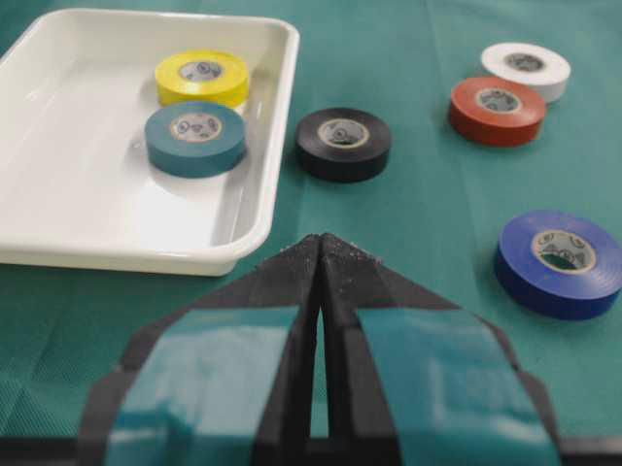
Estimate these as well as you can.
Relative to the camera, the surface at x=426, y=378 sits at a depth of 7.3 centimetres.
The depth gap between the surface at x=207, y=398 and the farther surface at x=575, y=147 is 38.5 centimetres.
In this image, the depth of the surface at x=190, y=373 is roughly 7.5 centimetres.
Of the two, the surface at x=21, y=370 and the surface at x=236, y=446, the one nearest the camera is the surface at x=236, y=446.
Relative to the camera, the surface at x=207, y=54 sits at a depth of 48.9 centimetres.
